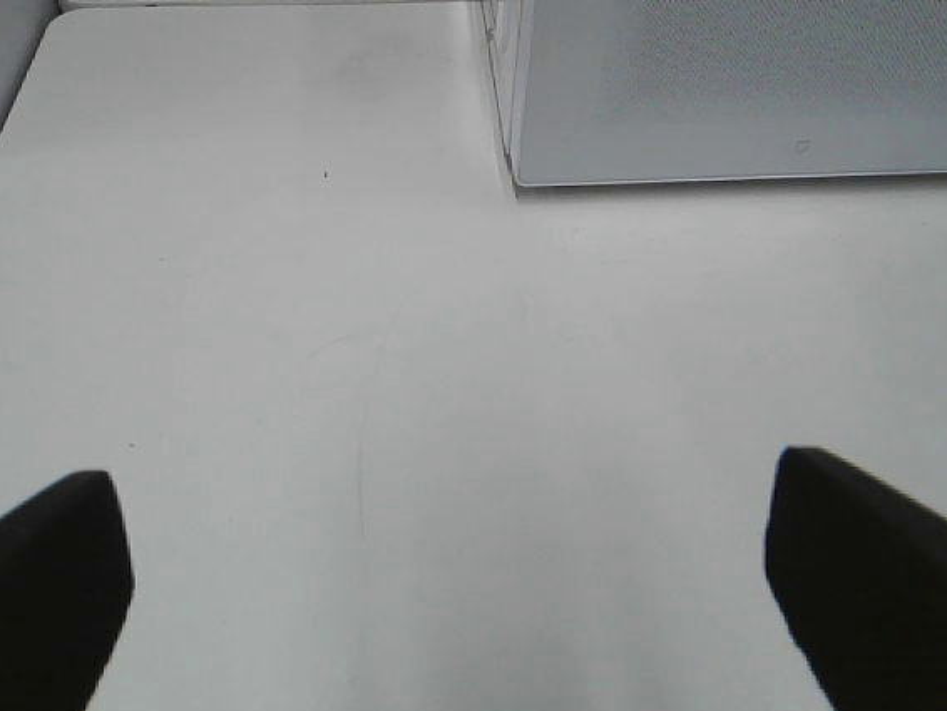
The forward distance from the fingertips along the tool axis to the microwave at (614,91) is 41 cm.
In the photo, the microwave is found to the right of the gripper.
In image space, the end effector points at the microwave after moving up.
